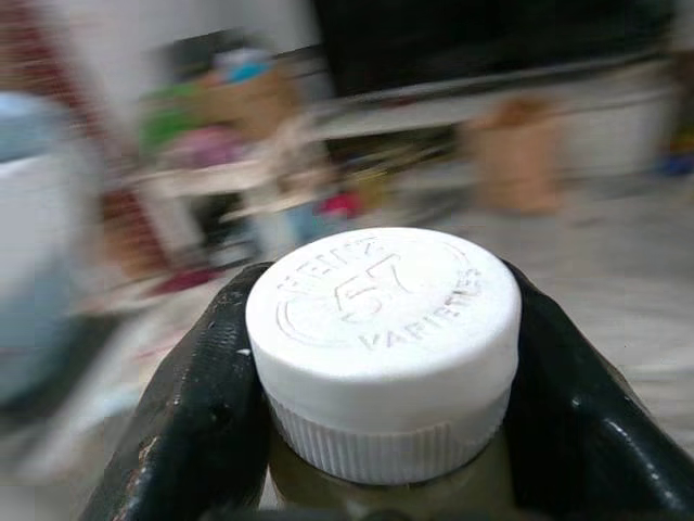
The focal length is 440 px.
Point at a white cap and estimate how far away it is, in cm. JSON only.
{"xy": [384, 328], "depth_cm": 5.8}
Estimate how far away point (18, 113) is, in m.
0.756
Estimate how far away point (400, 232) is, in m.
0.076
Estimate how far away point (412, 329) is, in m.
0.057
